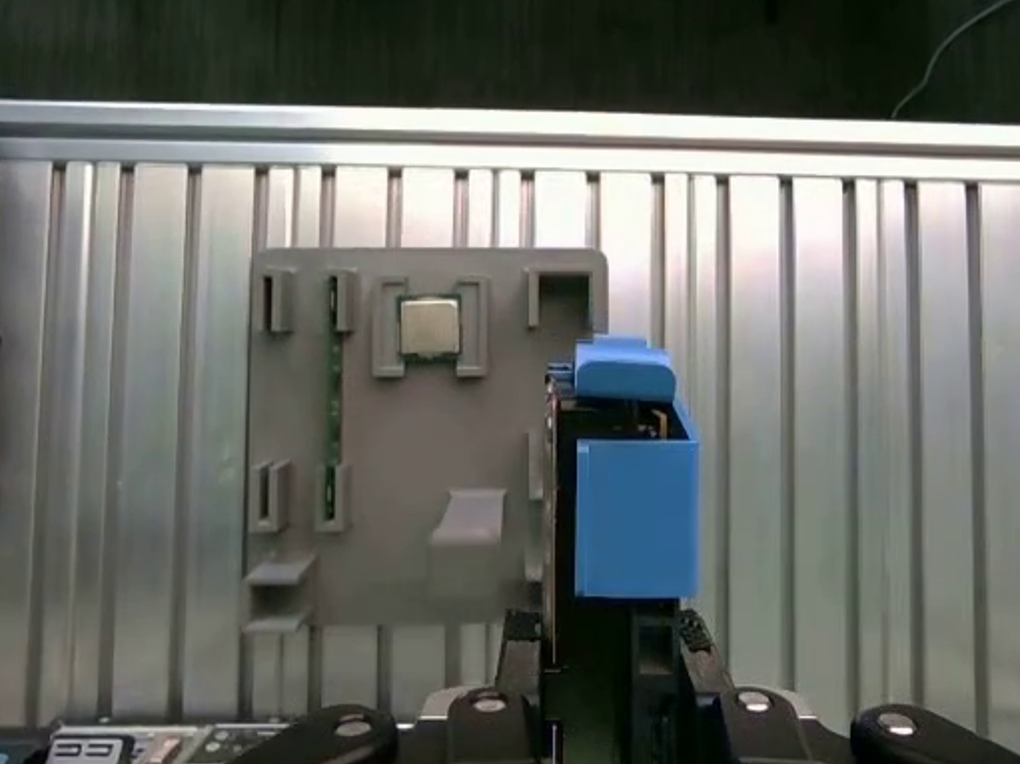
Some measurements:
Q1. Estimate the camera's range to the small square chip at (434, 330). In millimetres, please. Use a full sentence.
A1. The small square chip at (434, 330) sits 446 mm from the camera.

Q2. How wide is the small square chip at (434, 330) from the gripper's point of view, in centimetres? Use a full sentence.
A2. The breadth of the small square chip at (434, 330) is about 3.3 cm.

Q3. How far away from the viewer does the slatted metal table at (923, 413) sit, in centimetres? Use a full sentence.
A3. The slatted metal table at (923, 413) appears at a camera distance of 48.0 cm.

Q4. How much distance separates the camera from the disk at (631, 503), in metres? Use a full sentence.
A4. The disk at (631, 503) lies at roughly 0.123 m from the camera.

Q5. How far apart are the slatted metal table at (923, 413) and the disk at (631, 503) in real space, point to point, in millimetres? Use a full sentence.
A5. The slatted metal table at (923, 413) and the disk at (631, 503) sit about 415 mm from each other.

